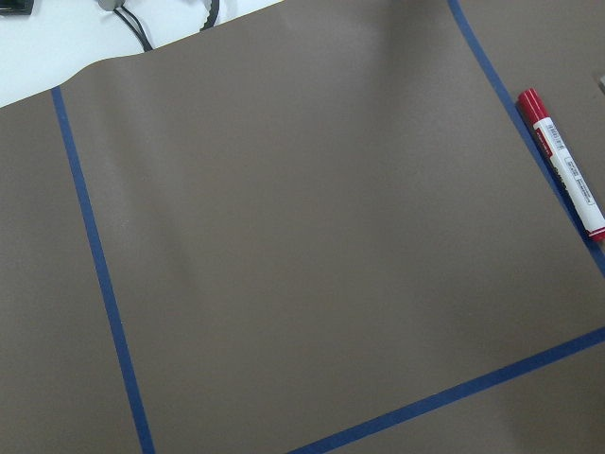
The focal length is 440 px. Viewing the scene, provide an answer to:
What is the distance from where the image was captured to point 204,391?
36.0cm

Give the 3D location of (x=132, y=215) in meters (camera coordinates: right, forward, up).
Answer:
(-0.156, 0.403, 0.013)

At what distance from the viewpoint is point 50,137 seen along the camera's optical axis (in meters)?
0.43

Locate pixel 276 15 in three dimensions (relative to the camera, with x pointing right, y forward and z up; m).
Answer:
(-0.026, 0.445, 0.217)

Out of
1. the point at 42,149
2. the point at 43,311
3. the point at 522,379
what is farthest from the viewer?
the point at 42,149

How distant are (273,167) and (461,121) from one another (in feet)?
0.58

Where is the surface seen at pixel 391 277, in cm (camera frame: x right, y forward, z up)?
(7.6, 37.2, -4.1)

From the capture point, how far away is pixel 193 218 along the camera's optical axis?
0.40 meters

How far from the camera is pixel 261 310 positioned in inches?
14.70

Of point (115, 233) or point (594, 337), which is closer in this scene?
point (594, 337)

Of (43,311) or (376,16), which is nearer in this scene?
(43,311)

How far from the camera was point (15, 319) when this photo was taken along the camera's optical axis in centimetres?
38.7

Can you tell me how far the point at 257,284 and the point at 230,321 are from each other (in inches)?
1.52

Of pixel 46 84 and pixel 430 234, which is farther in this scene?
pixel 46 84

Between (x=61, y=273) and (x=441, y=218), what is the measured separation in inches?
13.45

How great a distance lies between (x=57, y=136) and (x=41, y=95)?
2.08 inches

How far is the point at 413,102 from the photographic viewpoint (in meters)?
0.41

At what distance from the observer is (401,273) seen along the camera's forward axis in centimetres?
37.2

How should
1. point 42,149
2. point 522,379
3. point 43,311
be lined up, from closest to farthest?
point 522,379 → point 43,311 → point 42,149

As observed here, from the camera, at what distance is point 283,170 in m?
0.40

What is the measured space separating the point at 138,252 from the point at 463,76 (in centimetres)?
34.3

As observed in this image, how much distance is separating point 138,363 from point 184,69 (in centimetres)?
28.2

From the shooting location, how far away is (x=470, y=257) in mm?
372
